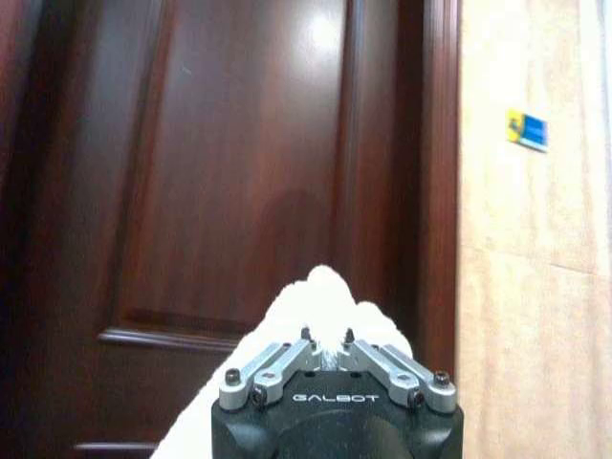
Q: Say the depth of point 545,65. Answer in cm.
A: 72 centimetres
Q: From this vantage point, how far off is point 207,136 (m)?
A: 0.57 metres
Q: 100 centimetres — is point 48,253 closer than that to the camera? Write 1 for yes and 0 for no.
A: 1
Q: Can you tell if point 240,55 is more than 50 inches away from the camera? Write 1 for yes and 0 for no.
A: 0
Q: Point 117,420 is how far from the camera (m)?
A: 0.48 metres
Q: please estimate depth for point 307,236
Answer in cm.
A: 60 centimetres
